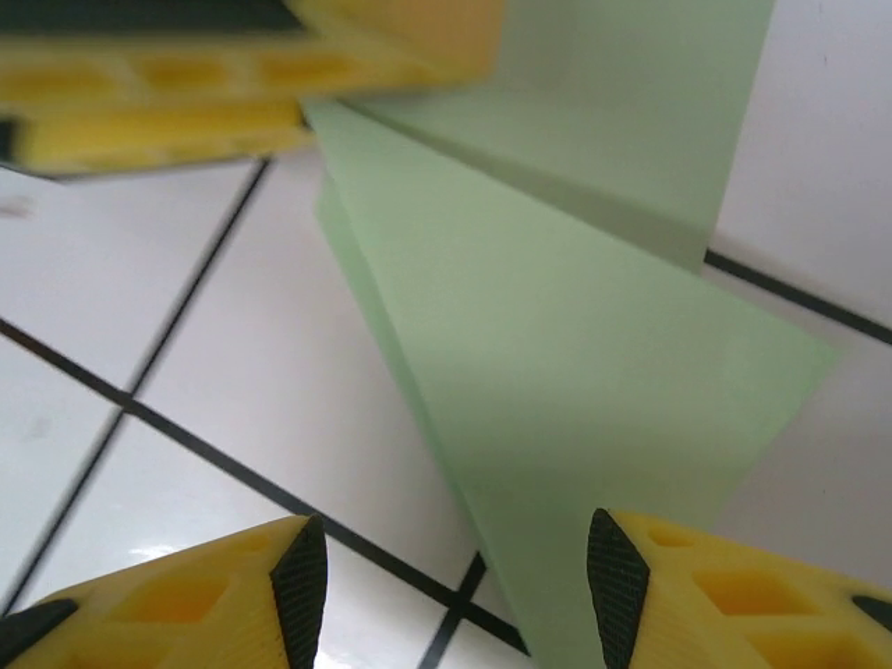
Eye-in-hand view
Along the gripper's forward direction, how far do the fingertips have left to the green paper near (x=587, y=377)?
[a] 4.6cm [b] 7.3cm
a
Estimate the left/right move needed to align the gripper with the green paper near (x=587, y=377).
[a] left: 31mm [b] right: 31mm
b
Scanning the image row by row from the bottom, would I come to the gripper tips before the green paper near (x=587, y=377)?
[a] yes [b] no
a
